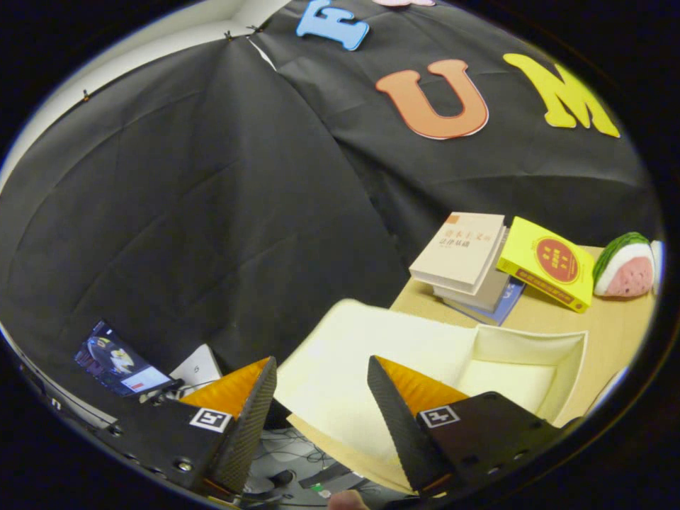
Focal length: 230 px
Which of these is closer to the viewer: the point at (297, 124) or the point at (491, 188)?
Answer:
the point at (491, 188)
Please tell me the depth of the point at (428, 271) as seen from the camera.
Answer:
50.4 cm
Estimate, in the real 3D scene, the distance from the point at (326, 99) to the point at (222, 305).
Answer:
99.5 cm
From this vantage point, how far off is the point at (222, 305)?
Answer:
74.8 cm
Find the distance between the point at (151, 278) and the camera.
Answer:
57.6 cm
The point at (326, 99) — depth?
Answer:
68.6 cm
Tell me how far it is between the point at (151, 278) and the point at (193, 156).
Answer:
49.5 cm
